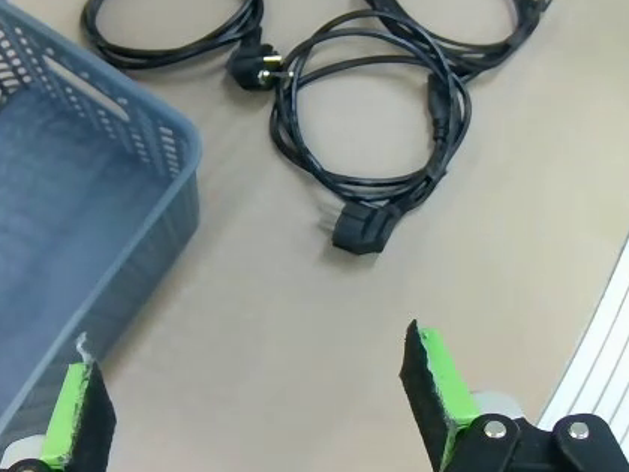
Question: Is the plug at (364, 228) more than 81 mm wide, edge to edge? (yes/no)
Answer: no

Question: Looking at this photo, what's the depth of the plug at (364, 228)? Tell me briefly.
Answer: In camera coordinates, the plug at (364, 228) has a depth of 15 in.

